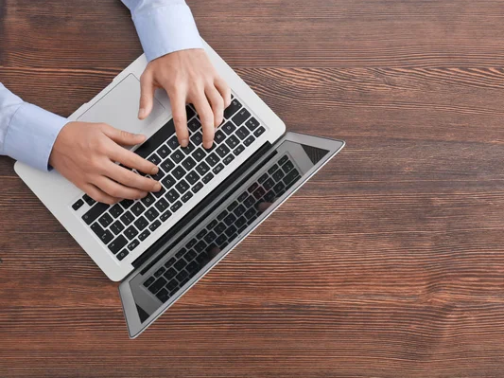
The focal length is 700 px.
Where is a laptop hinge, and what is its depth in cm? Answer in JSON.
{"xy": [202, 206], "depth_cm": 91.6}
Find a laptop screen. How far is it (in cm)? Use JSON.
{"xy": [223, 228], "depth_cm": 91.8}
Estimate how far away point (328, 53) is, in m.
0.960
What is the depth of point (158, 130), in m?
0.922
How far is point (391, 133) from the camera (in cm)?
94.3
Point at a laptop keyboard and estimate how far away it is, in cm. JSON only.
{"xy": [170, 176], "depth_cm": 90.6}
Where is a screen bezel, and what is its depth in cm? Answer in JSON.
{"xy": [213, 262], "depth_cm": 91.1}
